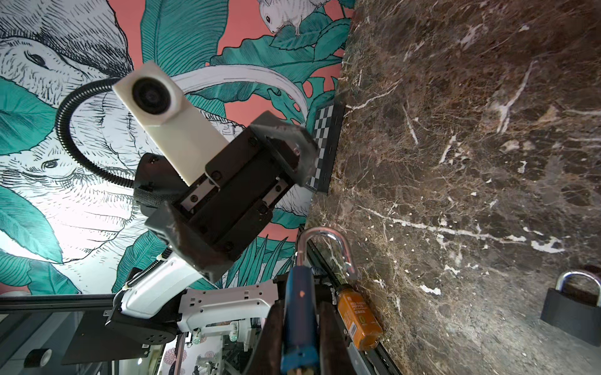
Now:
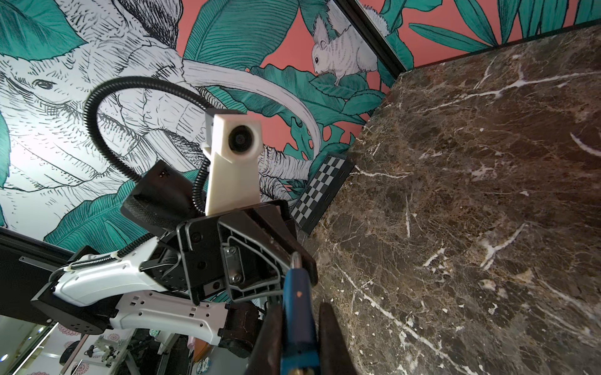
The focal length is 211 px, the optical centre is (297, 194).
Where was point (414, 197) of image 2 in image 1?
[410, 102]
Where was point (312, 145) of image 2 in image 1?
[298, 107]
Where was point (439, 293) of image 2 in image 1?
[463, 180]
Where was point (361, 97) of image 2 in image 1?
[327, 34]
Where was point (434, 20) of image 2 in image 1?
out of view
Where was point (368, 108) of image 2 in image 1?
[340, 42]
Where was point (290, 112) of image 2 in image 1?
[264, 85]
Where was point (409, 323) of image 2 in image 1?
[443, 223]
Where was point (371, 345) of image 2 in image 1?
[413, 260]
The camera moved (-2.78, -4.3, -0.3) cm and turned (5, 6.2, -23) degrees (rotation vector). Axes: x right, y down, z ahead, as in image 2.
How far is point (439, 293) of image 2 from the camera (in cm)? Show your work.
Match in image 1: (463, 180)
Lens distortion: small, but non-square pixels can throw off triangulation
Estimated depth ≈ 29.2 cm
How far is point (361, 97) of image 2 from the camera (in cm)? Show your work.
Match in image 1: (327, 34)
Lens distortion: small, but non-square pixels can throw off triangulation
Estimated depth ≈ 70.4 cm
